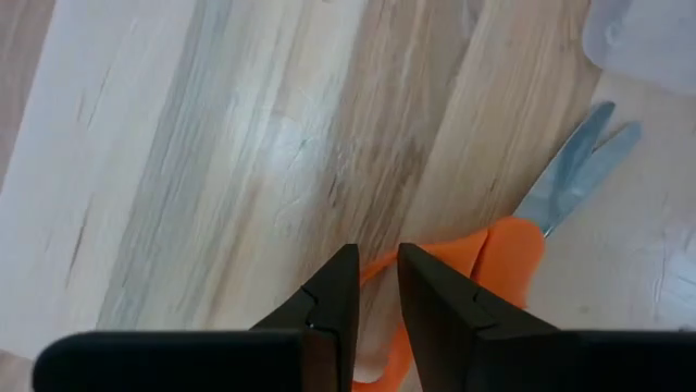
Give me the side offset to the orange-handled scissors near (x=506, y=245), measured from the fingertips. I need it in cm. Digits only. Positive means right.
3.8
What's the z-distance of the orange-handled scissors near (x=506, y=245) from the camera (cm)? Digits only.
10.9
